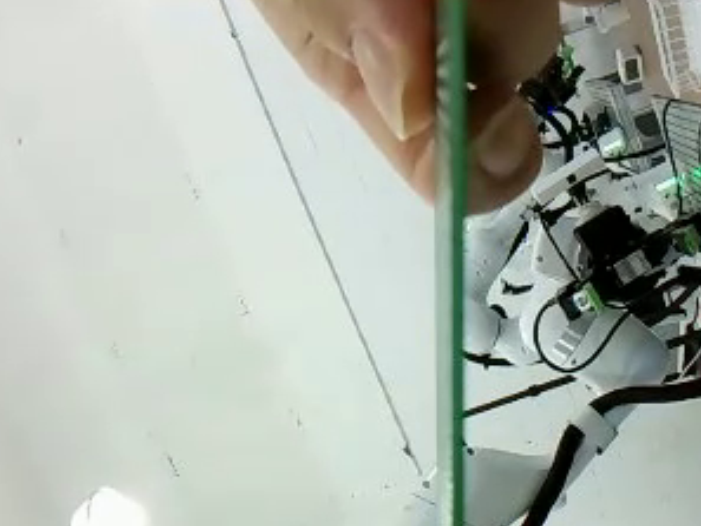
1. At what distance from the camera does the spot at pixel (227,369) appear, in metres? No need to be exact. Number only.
5.34
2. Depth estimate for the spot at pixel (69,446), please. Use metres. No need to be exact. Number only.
5.51
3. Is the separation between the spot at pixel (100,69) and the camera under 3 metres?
No
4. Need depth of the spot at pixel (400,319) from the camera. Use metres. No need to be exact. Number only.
5.19
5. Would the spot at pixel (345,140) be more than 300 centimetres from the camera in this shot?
Yes
